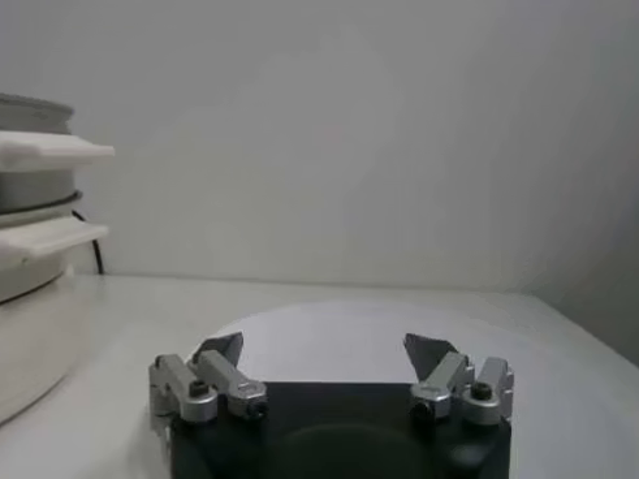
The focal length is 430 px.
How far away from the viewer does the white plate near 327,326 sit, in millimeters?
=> Estimated at 442 mm.
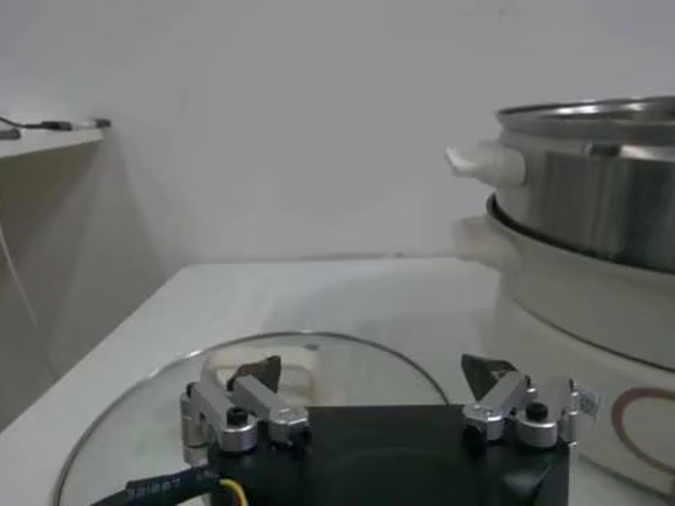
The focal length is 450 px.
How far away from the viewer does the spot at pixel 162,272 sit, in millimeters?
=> Estimated at 731 mm.
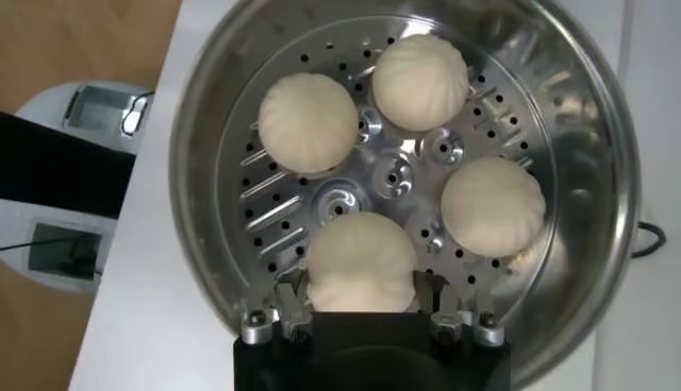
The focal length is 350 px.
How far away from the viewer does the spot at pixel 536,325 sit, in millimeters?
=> Estimated at 223 mm.
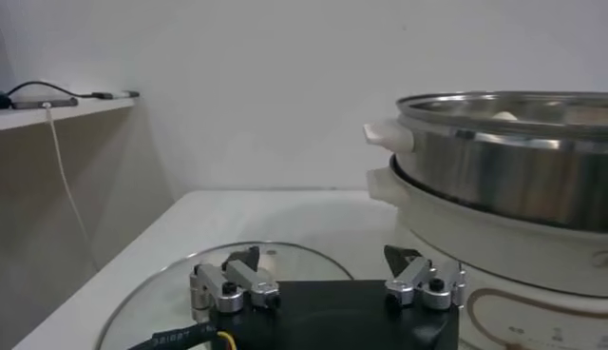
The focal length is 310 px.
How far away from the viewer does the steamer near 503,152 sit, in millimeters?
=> Estimated at 231 mm.
